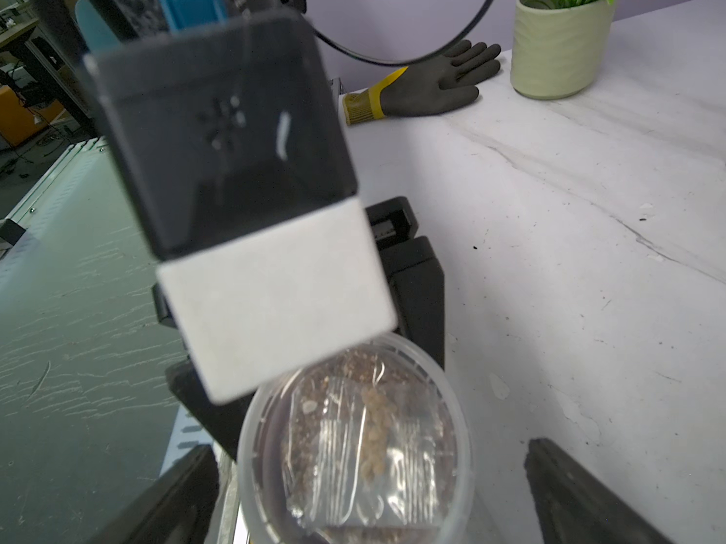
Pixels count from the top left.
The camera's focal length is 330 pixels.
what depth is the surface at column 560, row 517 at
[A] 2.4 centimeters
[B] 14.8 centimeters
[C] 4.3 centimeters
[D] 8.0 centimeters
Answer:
D
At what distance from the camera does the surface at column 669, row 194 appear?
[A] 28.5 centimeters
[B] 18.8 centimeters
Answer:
A
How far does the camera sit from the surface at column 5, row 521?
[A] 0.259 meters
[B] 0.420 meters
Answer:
A
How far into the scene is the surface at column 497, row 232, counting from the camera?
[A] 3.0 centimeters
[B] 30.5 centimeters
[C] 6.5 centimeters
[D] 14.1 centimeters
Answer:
B
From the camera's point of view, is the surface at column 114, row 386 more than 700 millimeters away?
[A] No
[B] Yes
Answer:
A
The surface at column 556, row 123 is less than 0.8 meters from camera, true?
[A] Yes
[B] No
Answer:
A
